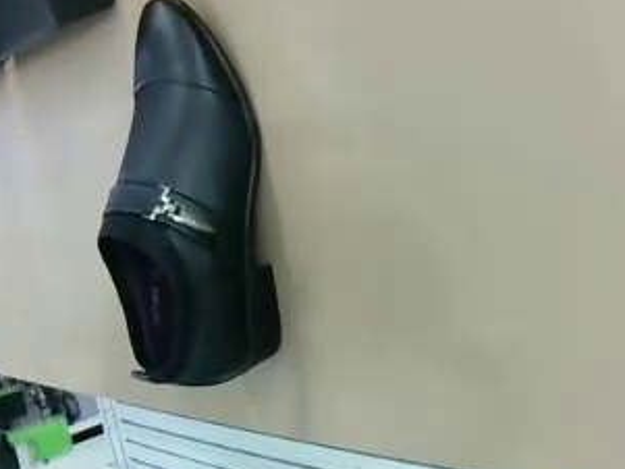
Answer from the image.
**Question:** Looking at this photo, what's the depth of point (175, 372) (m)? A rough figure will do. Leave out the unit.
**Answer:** 0.49

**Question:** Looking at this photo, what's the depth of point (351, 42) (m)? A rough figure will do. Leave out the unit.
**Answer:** 0.44

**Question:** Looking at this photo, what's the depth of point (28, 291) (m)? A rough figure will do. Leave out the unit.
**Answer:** 0.84

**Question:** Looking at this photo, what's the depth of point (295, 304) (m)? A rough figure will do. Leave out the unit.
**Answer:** 0.52

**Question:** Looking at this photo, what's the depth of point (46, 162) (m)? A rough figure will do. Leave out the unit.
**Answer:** 0.74

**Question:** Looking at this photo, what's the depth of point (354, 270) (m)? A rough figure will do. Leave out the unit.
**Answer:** 0.48

